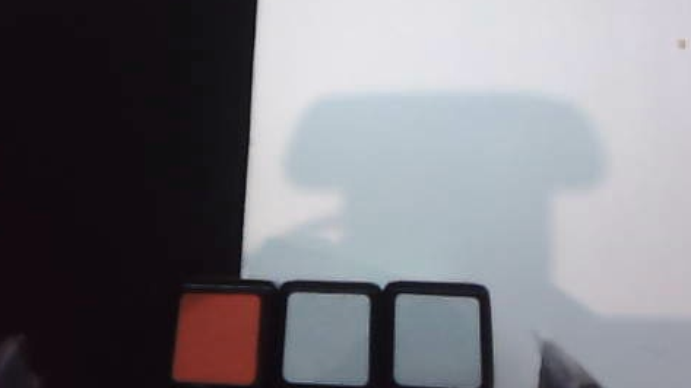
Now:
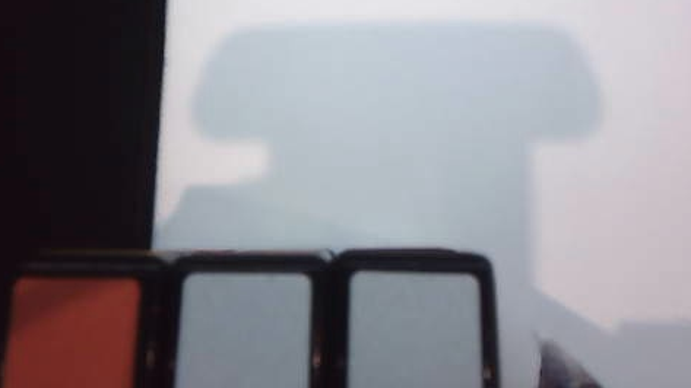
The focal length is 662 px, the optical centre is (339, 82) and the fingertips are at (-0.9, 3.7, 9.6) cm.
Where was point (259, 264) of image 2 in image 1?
[336, 288]
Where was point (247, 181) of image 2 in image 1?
[327, 222]
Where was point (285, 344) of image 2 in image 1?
[353, 340]
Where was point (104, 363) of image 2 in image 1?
[237, 349]
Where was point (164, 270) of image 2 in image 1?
[275, 290]
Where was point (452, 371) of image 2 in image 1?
[461, 360]
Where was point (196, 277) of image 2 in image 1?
[296, 295]
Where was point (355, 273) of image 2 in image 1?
[398, 295]
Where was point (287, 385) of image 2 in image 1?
[354, 366]
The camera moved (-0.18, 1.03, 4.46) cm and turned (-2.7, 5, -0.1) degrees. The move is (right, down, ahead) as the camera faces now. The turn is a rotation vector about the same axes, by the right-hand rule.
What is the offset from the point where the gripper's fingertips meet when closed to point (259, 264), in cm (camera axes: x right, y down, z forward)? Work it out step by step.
Match in image 1: (336, 288)
Lens distortion: small
With the camera's turn undone = (336, 288) rotated by (2.7, -5, 0.1) degrees = (278, 255)
Disparity in x = 278 − 259 = 19 px
Pixels from centre = 278 − 339 = -61 px
Depth = (focal length × move right − pixels from centre × move ahead) / disparity = (662 × (-0.18) − (-61) × 4.46) / 19 = (-119.16 − (-272.06)) / 19 = 152.9 / 19 = 8.0 cm
Right of the camera = (x − centre x) × depth / focal length = (259 − 339) × 8.0 / 662 = -1.0 cm
Down from the camera = (y − centre y) × depth / focal length = (264 − 82) × 8.0 / 662 = 2.2 cm
Offset = (right, down, depth) − fingertips = (-1.0, 2.2, 8.0) − (-0.9, 3.7, 9.6) = (-0.1, -1.5, -1.6) cm
Is that point where the fingertips would close? no
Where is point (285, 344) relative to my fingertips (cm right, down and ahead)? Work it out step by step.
Match in image 1: (353, 340)
Lens distortion: small
With the camera's turn undone = (353, 340) rotated by (2.7, -5, 0.1) degrees = (295, 305)
Disparity in y = 305 − 344 = -39 px
Pixels from centre = 305 − 82 = 223 px
Depth = (focal length × move down − pixels from centre × move ahead) / disparity = (662 × 1.03 − 223 × 4.46) / (-39) = (681.86 − 994.58) / (-39) = -312.72 / (-39) = 8.0 cm
Right of the camera = (x − centre x) × depth / focal length = (285 − 339) × 8.0 / 662 = -0.7 cm
Down from the camera = (y − centre y) × depth / focal length = (344 − 82) × 8.0 / 662 = 3.2 cm
Offset = (right, down, depth) − fingertips = (-0.7, 3.2, 8.0) − (-0.9, 3.7, 9.6) = (0.2, -0.5, -1.6) cm
Is that point where the fingertips would close? maybe
